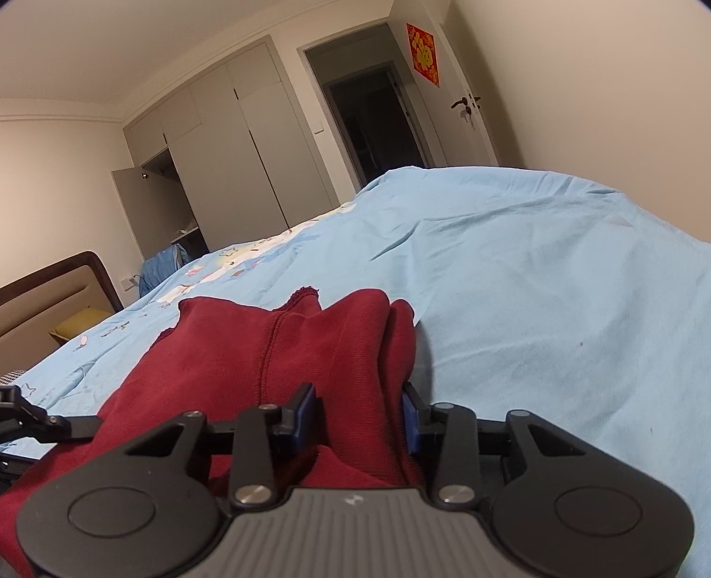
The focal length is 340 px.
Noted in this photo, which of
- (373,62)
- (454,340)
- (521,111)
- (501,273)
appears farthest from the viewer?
(373,62)

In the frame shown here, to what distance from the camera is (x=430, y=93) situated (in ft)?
7.878

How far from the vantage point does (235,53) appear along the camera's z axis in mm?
2555

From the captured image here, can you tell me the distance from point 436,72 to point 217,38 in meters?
2.112

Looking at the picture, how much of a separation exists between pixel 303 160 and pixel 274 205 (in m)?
0.470

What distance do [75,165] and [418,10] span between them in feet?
9.766

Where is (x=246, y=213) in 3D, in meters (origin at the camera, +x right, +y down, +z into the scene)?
(-0.994, -0.692, 3.031)

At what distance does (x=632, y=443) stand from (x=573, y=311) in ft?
0.257

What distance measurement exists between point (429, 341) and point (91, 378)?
596mm

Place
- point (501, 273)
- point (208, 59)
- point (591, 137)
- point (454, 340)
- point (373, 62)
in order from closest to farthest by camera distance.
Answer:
point (454, 340), point (501, 273), point (591, 137), point (208, 59), point (373, 62)

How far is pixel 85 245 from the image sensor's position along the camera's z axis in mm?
2170

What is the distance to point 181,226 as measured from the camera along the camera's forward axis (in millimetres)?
3483

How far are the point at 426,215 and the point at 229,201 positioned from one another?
290.2 cm

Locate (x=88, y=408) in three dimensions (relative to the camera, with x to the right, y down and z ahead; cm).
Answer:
(-35.5, 15.3, 33.9)

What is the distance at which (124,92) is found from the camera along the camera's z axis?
252.1cm

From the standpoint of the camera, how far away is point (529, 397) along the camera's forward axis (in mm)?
119

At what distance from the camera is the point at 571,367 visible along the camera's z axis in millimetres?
116

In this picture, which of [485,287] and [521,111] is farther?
[521,111]

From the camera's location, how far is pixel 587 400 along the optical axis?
100 mm

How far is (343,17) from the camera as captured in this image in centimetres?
241.9

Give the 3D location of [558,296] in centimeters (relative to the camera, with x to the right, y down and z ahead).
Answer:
(10.7, 0.3, 16.0)

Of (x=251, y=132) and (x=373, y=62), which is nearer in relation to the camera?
(x=251, y=132)

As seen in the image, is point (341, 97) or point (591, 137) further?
point (341, 97)
